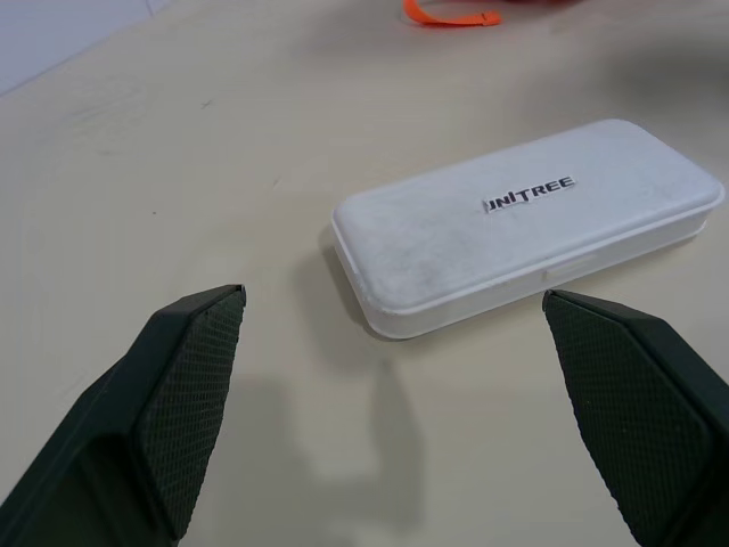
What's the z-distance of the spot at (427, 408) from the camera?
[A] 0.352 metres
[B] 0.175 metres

[B] 0.175 metres

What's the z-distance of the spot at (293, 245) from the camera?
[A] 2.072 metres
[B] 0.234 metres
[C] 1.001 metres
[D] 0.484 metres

[B] 0.234 metres

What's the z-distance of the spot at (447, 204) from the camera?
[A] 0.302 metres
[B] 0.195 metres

[B] 0.195 metres

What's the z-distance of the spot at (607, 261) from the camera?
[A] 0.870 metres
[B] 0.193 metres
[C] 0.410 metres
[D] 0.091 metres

[B] 0.193 metres

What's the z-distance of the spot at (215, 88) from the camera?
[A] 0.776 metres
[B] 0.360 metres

[B] 0.360 metres

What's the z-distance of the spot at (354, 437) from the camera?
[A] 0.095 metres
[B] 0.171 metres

[B] 0.171 metres

